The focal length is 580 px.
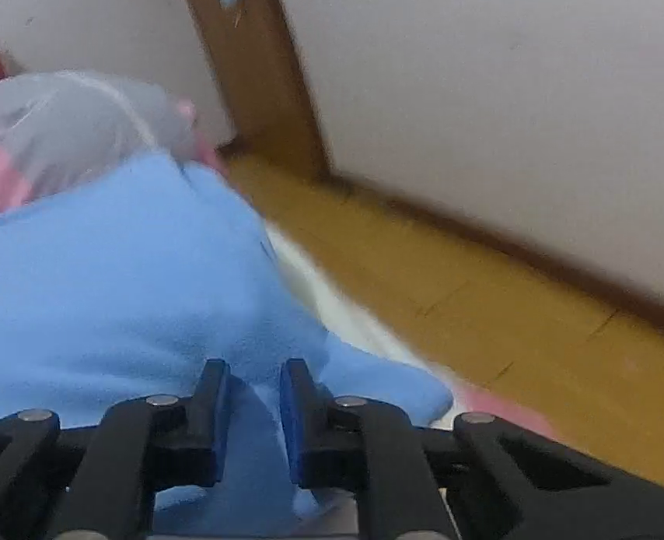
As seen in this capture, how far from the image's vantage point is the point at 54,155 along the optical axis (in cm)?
62.6

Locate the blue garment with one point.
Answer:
(55, 319)

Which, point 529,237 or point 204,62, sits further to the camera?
point 204,62

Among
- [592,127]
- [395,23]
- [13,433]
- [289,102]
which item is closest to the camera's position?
[13,433]

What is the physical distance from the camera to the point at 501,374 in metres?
1.106

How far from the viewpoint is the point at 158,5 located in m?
2.259

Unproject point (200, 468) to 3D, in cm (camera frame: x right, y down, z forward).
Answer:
(-2.0, 3.2, 8.8)

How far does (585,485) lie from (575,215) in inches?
43.79

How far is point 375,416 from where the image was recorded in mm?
95

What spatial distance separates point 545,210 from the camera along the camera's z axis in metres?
1.152

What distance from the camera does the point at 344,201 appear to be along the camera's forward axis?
187.1 centimetres

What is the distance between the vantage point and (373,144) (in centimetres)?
164.0

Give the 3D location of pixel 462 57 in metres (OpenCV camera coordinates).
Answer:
(0.282, -0.440, 1.144)

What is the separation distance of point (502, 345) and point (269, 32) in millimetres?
1215

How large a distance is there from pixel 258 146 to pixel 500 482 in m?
2.323

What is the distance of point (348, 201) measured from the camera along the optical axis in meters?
1.861

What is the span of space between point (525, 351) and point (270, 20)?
1.268 metres

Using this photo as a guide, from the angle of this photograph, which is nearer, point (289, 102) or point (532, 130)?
point (532, 130)
